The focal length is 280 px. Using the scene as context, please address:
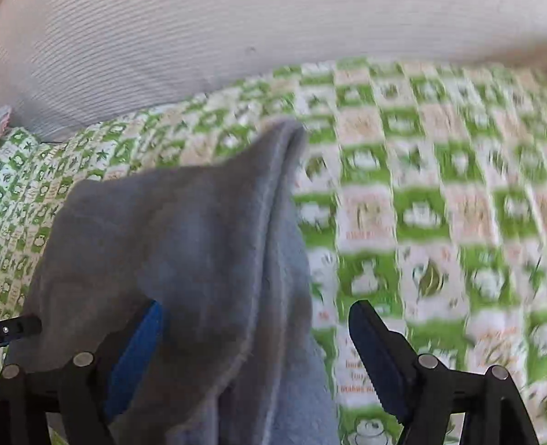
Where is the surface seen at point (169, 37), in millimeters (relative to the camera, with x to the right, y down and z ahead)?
(-151, -281, 340)

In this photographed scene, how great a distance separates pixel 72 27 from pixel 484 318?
2.049 ft

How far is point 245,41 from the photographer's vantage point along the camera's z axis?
13.55 inches

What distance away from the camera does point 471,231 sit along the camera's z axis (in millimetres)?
150

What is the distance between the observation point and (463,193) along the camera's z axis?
16.5 cm

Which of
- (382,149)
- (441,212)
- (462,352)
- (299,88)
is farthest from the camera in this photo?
(299,88)

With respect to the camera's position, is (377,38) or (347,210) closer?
(347,210)

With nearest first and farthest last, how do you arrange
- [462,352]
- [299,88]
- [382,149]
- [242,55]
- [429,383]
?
[429,383] < [462,352] < [382,149] < [299,88] < [242,55]

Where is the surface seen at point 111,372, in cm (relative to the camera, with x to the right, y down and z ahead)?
(-4.6, 4.3, 6.3)

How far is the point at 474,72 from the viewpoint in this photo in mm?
223

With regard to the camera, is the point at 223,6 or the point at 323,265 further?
the point at 223,6

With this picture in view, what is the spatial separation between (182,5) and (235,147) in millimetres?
261

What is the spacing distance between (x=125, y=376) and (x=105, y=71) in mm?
509

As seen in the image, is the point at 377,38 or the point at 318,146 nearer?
the point at 318,146

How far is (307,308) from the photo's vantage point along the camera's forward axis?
0.461 feet

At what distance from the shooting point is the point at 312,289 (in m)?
0.166

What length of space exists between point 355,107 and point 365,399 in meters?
0.232

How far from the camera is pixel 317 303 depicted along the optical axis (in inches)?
6.33

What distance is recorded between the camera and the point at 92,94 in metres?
0.422

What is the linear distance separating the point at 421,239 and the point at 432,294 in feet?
0.117

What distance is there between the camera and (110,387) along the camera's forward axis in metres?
0.060

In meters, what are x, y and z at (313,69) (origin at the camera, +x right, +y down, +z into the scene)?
(0.050, -0.181, 0.298)

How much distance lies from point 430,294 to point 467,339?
3.6cm
